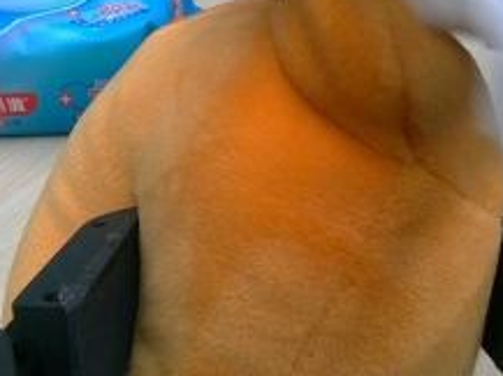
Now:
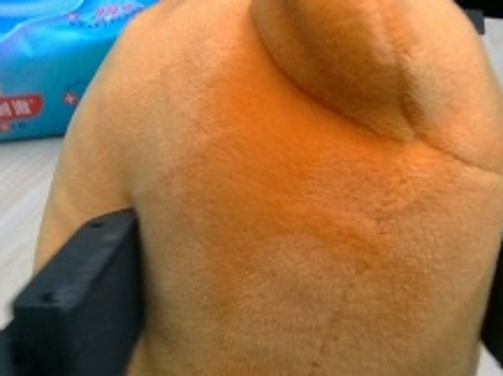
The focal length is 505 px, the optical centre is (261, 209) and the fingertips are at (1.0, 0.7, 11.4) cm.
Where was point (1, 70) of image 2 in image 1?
out of view
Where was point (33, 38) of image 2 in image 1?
[29, 35]
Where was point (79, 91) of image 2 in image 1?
[78, 91]
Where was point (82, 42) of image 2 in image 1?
[80, 43]
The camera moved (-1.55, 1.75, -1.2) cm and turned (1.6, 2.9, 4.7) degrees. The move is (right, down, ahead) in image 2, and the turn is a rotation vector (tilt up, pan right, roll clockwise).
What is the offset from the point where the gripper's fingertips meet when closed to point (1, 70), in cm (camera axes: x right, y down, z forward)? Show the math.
In image 1: out of view, so can't triangulate
Depth by eye ≈ 24.3 cm
Right of the camera ≈ -12.7 cm
Down from the camera ≈ -6.7 cm
From the fingertips = (right, down, depth) − fingertips = (-12.7, -6.7, 24.3) − (1.0, 0.7, 11.4) = (-13.7, -7.4, 12.9) cm
Between the fingers? no
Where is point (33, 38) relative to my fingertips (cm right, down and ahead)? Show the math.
In image 1: (29, 35)
Lens distortion: small
Without the rotation = (29, 35) rotated by (-1.6, -2.9, -4.7) degrees = (-14, 67)
Shift in x = -14 − 33 = -47 px
Pixels from centre = -14 − 261 = -275 px
Depth = (focal length × move right − pixels from centre × move ahead) / shift = (505 × (-1.55) − (-275) × (-1.2)) / (-47) = (-782.75 − 330) / (-47) = -1112.75 / (-47) = 23.7 cm
Right of the camera ≈ -10.8 cm
Down from the camera ≈ -8.1 cm
From the fingertips = (right, down, depth) − fingertips = (-10.8, -8.1, 23.7) − (1.0, 0.7, 11.4) = (-11.8, -8.8, 12.3) cm
Between the fingers? no
